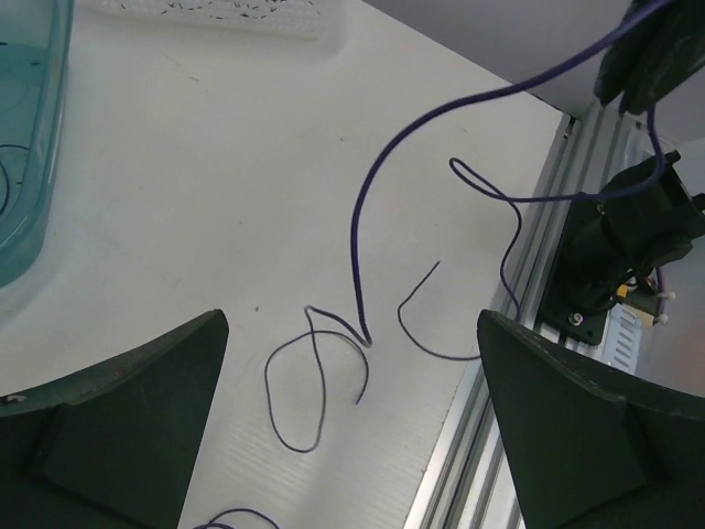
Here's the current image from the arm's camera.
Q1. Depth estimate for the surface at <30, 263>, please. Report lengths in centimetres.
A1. 35.6

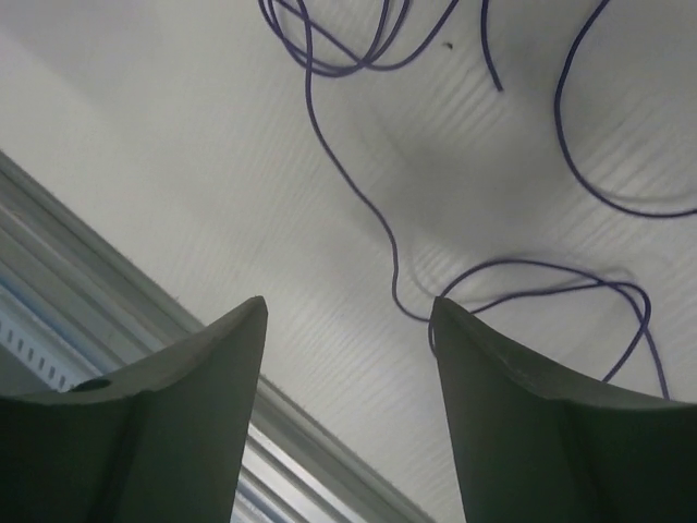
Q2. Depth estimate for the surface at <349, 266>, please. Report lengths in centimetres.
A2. 20.4

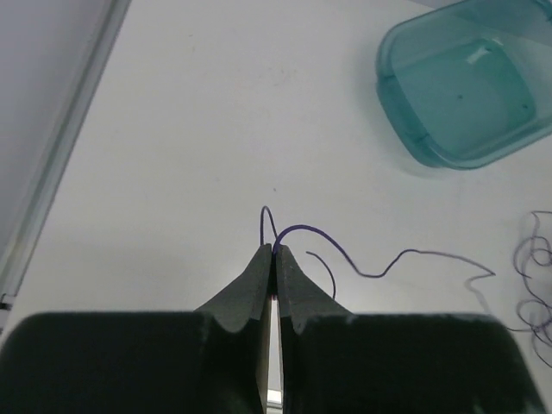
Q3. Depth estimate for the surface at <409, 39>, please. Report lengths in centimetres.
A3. 52.8

